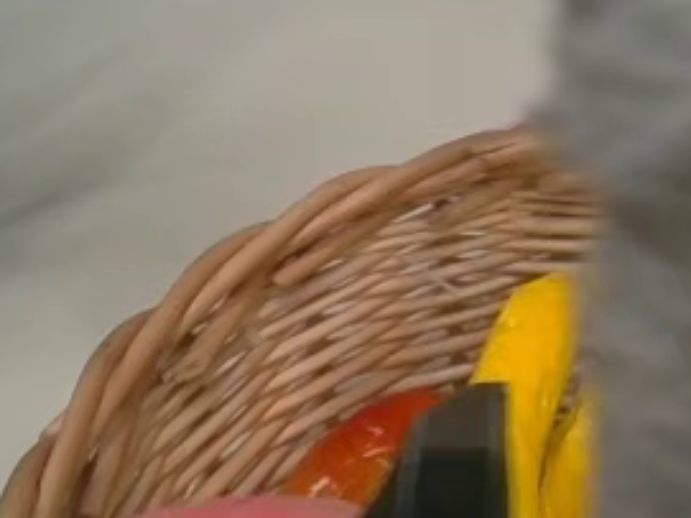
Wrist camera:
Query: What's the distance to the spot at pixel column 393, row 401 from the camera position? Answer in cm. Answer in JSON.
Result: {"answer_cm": 21.8}
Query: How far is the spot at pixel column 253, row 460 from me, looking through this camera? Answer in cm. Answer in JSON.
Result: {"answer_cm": 21.4}
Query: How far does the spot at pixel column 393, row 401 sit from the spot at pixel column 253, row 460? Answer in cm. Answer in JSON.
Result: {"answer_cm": 3.2}
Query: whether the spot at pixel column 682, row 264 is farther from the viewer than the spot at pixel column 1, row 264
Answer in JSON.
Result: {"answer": false}
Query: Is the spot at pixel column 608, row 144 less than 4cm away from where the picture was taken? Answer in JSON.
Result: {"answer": false}
